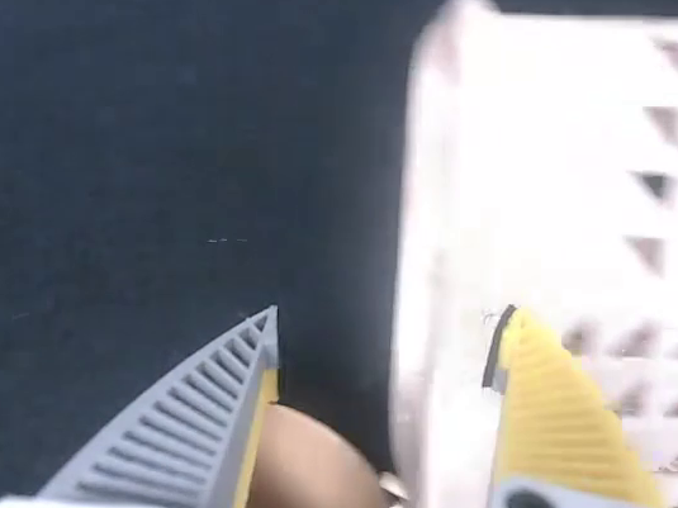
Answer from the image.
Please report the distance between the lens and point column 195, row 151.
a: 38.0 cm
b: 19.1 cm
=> b
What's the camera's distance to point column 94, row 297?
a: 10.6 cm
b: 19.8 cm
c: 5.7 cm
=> b
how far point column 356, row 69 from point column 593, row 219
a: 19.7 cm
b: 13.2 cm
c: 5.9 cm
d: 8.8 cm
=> d
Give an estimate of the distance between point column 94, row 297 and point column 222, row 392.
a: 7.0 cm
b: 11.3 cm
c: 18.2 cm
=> b
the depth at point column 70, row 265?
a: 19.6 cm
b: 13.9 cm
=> a
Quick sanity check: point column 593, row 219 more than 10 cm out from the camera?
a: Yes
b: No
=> a
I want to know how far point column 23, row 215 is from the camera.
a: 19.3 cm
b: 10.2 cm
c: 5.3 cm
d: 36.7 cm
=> a
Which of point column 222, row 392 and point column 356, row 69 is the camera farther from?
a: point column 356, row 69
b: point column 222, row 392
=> a
